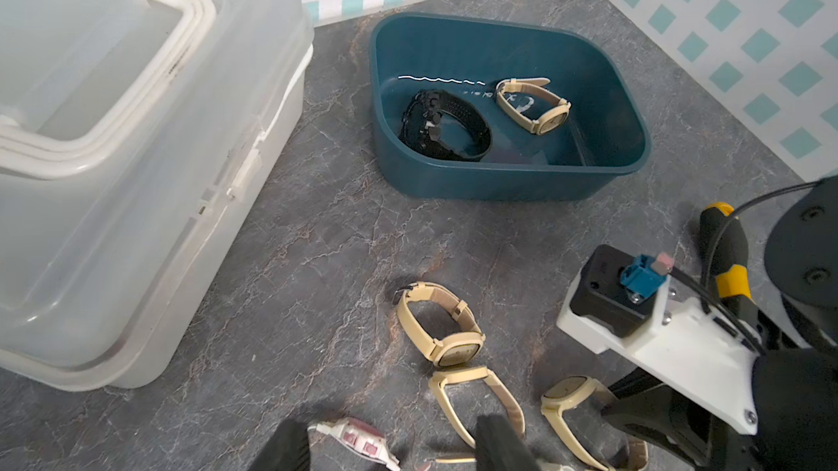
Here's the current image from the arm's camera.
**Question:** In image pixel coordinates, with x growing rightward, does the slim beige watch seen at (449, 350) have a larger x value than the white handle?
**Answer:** yes

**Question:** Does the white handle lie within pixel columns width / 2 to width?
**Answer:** no

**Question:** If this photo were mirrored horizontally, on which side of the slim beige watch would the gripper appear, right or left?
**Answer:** right

